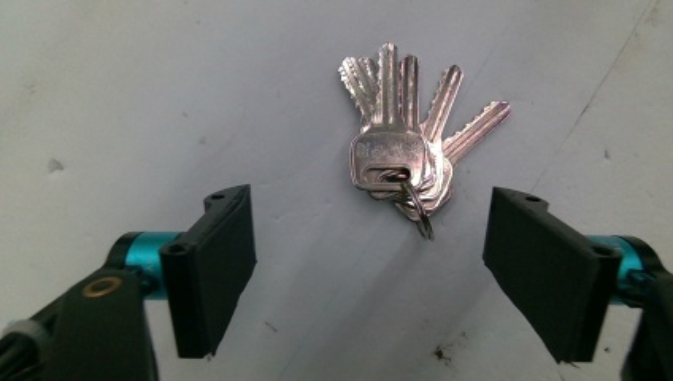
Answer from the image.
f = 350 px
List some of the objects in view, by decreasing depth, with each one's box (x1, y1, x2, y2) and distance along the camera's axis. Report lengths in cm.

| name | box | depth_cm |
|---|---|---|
| silver metal key | [359, 57, 378, 92] | 12.4 |
| silver metal key | [370, 56, 438, 200] | 12.1 |
| silver metal key | [371, 65, 463, 203] | 12.1 |
| silver metal key | [395, 102, 511, 221] | 11.8 |
| silver metal key | [351, 43, 429, 192] | 11.8 |
| metal key ring | [400, 181, 433, 241] | 11.7 |

